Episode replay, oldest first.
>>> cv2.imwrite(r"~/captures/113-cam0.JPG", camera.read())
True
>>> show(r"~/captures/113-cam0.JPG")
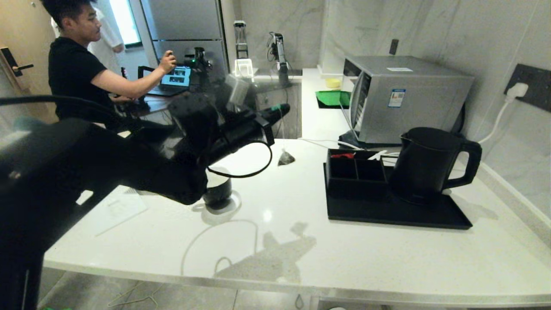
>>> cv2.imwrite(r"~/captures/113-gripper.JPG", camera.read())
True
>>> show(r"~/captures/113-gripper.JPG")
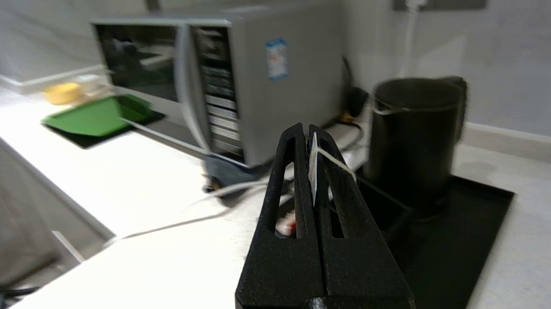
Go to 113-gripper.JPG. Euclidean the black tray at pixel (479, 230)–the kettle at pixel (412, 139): 16.5 centimetres.
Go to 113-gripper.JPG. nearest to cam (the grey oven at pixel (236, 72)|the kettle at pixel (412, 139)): The kettle.
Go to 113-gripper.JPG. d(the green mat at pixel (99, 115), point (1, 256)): 104.1 centimetres.
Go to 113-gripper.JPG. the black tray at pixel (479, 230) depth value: 45.3 centimetres.
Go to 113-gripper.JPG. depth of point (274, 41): 56.1 centimetres.
